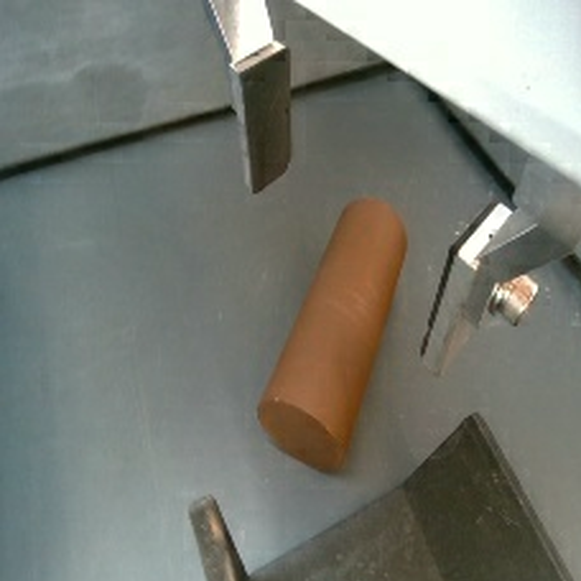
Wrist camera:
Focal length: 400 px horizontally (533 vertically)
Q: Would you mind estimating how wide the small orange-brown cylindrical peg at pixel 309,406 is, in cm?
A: 3.7 cm
